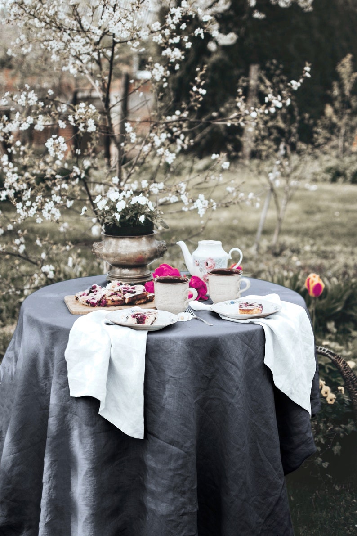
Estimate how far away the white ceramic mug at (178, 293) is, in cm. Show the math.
Endpoints: (154, 294), (197, 294)
Real span ≈ 15.0 cm
Span in pixels = 197 − 154 = 43 px
Focal length ≈ 510 px
Distance from the camera = focal length × real span / span in pixels = 510 × 15.0 / 43 = 177.9 cm
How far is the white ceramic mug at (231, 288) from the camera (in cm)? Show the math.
Endpoints: (207, 285), (250, 285)
Real span ≈ 15.5 cm
Span in pixels = 250 − 207 = 43 px
Distance from the camera = focal length × real span / span in pixels = 510 × 15.5 / 43 = 183.8 cm
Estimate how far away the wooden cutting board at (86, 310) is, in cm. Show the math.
Endpoints: (64, 301), (154, 308)
Real span ≈ 32.7 cm
Span in pixels = √((154 − 64)² + (308 − 301)²) = 90 px
Distance from the camera = focal length × real span / span in pixels = 510 × 32.7 / 90 = 185.3 cm
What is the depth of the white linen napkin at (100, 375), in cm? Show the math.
Endpoints: (79, 317), (143, 438)
Real span ≈ 41.3 cm
Span in pixels = √((143 − 79)² + (438 − 317)²) = 137 px
Distance from the camera = focal length × real span / span in pixels = 510 × 41.3 / 137 = 153.7 cm
